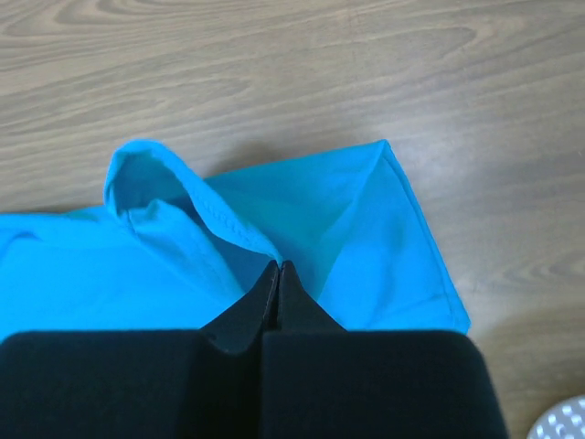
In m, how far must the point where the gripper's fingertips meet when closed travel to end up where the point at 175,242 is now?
0.073

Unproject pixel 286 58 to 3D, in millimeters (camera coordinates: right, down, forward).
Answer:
(-6, -111, 244)

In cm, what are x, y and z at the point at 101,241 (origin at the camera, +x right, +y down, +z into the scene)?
(-15.3, 1.6, 28.1)

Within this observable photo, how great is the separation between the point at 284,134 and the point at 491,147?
0.138m

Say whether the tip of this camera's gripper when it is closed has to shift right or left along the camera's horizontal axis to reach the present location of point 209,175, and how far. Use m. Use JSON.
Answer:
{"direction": "left", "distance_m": 0.056}

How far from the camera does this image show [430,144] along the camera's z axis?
239 mm

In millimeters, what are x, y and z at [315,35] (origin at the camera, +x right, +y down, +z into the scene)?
(14, -125, 239)

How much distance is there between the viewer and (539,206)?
23.5 cm

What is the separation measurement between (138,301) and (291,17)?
0.238 m

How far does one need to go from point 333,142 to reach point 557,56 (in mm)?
148

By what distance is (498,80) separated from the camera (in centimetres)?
22.8

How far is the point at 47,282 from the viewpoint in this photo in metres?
0.295

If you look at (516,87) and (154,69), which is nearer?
(516,87)

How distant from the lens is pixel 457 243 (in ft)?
0.807

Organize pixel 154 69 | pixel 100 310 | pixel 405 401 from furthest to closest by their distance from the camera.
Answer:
1. pixel 100 310
2. pixel 154 69
3. pixel 405 401

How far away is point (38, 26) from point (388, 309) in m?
0.330

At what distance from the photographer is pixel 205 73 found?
253 mm

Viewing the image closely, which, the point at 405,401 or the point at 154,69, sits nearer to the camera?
the point at 405,401

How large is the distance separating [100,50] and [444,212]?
0.900 ft

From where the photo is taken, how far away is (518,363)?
252mm

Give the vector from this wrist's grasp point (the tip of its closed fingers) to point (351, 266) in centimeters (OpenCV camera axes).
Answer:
(4.4, 1.1, 9.5)

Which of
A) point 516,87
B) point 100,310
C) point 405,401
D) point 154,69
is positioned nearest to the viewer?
point 405,401

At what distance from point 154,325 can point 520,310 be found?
27.2 centimetres

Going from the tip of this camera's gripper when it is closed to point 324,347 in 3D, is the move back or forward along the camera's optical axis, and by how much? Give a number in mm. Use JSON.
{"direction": "back", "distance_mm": 116}

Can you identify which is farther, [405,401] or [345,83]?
[345,83]

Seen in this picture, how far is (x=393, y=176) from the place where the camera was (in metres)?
0.235

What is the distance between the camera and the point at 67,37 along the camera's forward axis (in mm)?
264
